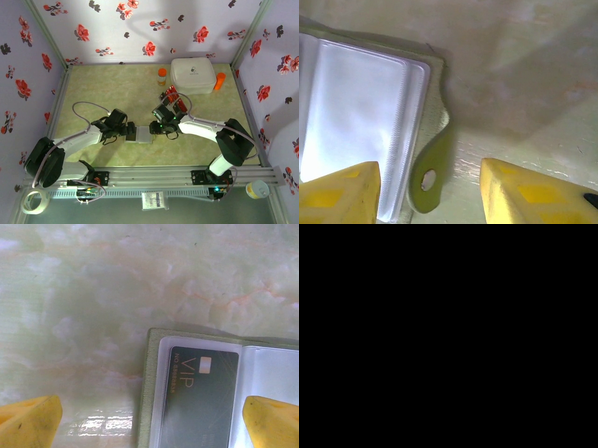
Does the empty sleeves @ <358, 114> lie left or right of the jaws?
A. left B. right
A. left
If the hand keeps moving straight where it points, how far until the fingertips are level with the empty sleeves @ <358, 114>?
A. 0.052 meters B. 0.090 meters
A. 0.052 meters
